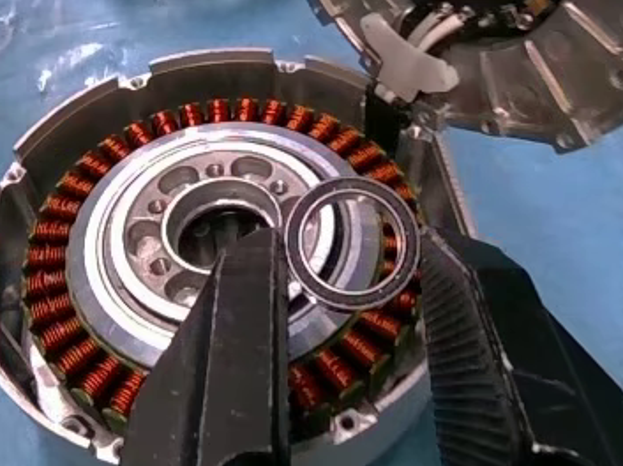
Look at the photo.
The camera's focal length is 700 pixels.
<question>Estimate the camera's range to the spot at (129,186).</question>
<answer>The spot at (129,186) sits about 14.2 centimetres away.</answer>
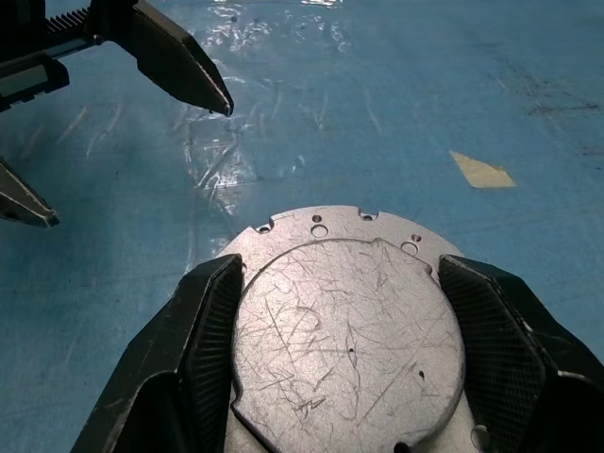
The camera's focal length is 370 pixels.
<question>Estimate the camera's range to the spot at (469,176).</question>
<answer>The spot at (469,176) sits about 19.7 centimetres away.</answer>
